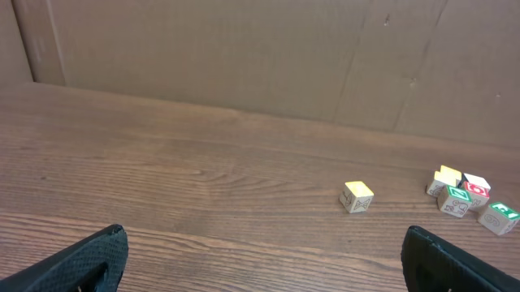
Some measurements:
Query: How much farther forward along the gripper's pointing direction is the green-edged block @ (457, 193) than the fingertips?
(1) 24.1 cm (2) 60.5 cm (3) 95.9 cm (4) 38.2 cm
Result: 1
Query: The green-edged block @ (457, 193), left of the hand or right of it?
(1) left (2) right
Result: 2
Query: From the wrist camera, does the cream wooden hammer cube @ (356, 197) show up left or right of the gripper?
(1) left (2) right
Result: 2
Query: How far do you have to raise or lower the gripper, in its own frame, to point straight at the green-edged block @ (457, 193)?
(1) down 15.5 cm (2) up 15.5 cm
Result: 1
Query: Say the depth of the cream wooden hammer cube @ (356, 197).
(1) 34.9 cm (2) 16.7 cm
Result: 1
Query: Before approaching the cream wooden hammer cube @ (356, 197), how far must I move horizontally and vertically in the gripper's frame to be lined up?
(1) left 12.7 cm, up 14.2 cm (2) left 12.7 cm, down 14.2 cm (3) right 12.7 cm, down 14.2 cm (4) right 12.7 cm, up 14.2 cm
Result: 3
